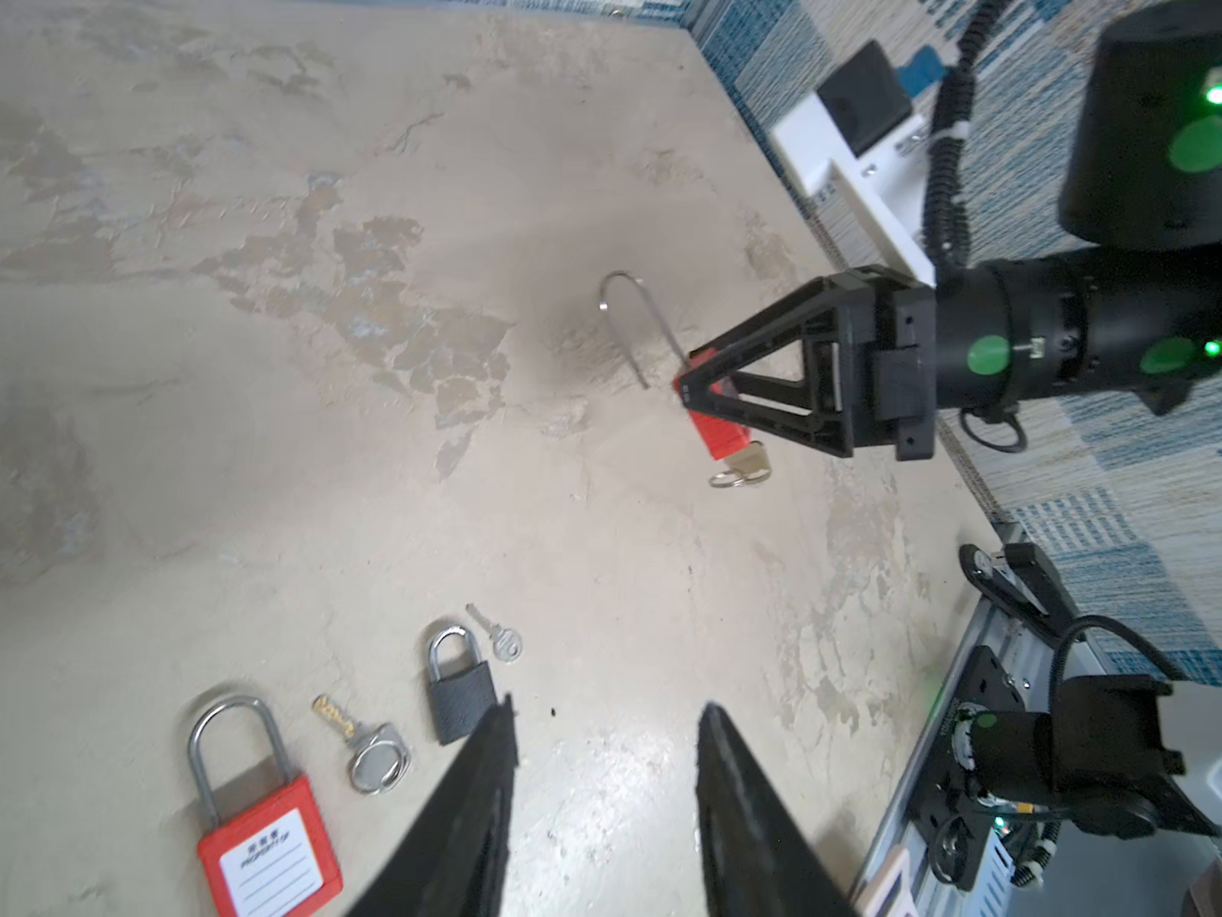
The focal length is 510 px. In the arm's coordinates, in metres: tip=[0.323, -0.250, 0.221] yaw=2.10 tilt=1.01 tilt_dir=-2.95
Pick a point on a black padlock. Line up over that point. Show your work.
Black padlock: pixel (460, 695)
Spot straight below the gripper: (413, 727)
Error right in the picture ≈ 0.019 m
Error up in the picture ≈ 0.013 m
Picture right, in the arm's axes = (cos(yaw), sin(yaw)) = (cos(2.10), sin(2.10)) = (-0.505, 0.863)
Picture up, in the arm's axes = (-sin(yaw), cos(yaw)) = (-0.863, -0.505)
Move = error right × picture right + error up × picture up = 0.019 × (-0.505, 0.863) + 0.013 × (-0.863, -0.505) = (-0.021, 0.010) m
New position = tip + move = (0.323, -0.250) + (-0.021, 0.010) = (0.302, -0.240) m
Distance to move = √((-0.021)² + 0.010²) = 0.023 m
Lined up before the move (within 0.02 m)? 0.023 ≥ 0.02, so no
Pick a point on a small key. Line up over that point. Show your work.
Small key: pixel (506, 638)
Spot straight below the gripper: (413, 727)
Error right in the picture ≈ 0.044 m
Error up in the picture ≈ 0.042 m
Picture right, in the arm's axes = (cos(yaw), sin(yaw)) = (cos(2.10), sin(2.10)) = (-0.505, 0.863)
Picture up, in the arm's axes = (-sin(yaw), cos(yaw)) = (-0.863, -0.505)
Move = error right × picture right + error up × picture up = 0.044 × (-0.505, 0.863) + 0.042 × (-0.863, -0.505) = (-0.058, 0.017) m
New position = tip + move = (0.323, -0.250) + (-0.058, 0.017) = (0.265, -0.233) m
Distance to move = √((-0.058)² + 0.017²) = 0.060 m
Lined up before the move (within 0.02 m)? 0.060 ≥ 0.02, so no
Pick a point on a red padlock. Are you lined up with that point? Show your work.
Red padlock: pixel (272, 867)
Spot straight below the gripper: (413, 727)
Error right in the picture ≈ -0.050 m
Error up in the picture ≈ -0.045 m
Picture right, in the arm's axes = (cos(yaw), sin(yaw)) = (cos(2.10), sin(2.10)) = (-0.505, 0.863)
Picture up, in the arm's axes = (-sin(yaw), cos(yaw)) = (-0.863, -0.505)
Move = error right × picture right + error up × picture up = -0.050 × (-0.505, 0.863) + (-0.045) × (-0.863, -0.505) = (0.064, -0.020) m
New position = tip + move = (0.323, -0.250) + (0.064, -0.020) = (0.387, -0.270) m
Distance to move = √(0.064² + (-0.020)²) = 0.067 m
Lined up (within 0.02 m)? 0.067 ≥ 0.02, so no
